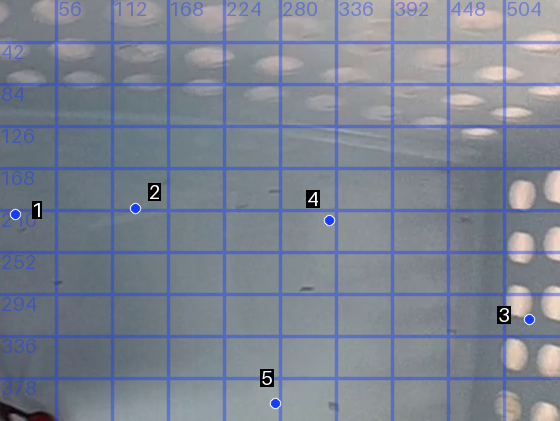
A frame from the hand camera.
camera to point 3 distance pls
12.5 cm

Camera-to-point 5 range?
13.4 cm

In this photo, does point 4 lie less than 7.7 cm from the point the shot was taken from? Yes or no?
no

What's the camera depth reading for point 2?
13.4 cm

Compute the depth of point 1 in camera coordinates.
12.7 cm

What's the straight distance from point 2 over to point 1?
3.5 cm

